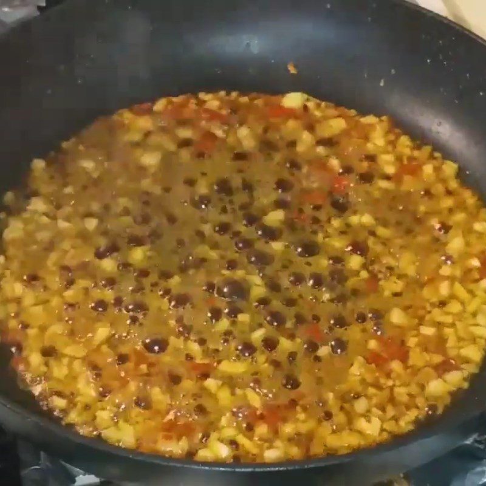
- How long is the chopped tomato piece at (388, 352) in reality? No need to be exact.
- 2 cm
- Distance of the chopped tomato piece at (388, 352) from the lens? No need to be exact.
- 55 cm
